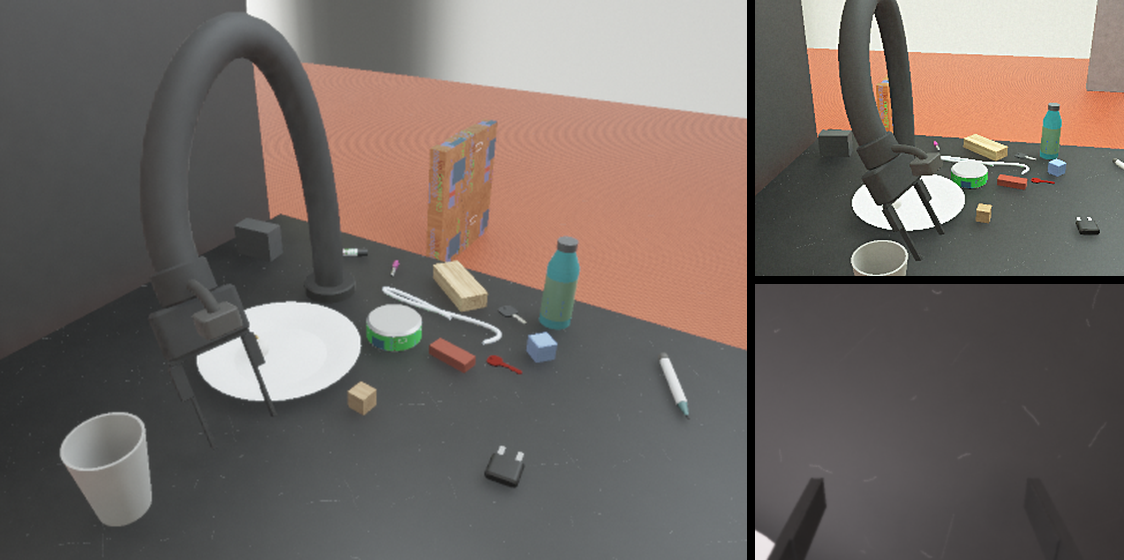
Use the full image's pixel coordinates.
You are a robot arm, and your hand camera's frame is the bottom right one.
Tell me the distance from the viewpoint to the spot at pixel (861, 546).
A. 0.278 m B. 0.165 m
Answer:
B
From this vantage point, how far off is the spot at pixel (814, 461)?
A. 0.048 m B. 0.091 m C. 0.172 m
Answer:
C
I want to know how far the spot at pixel (958, 477) is from the camera.
A. 0.097 m B. 0.170 m C. 0.522 m D. 0.298 m
Answer:
B
Give the depth of the spot at pixel (981, 320) relative to the camera.
A. 0.089 m B. 0.044 m C. 0.021 m D. 0.182 m
Answer:
D
